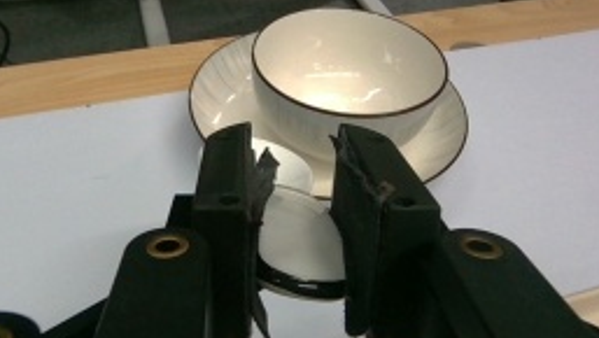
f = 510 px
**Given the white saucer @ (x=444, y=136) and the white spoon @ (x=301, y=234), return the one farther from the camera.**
The white saucer

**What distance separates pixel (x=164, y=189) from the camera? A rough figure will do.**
Roughly 31 centimetres

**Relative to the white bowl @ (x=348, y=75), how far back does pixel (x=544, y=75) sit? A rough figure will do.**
Roughly 9 centimetres

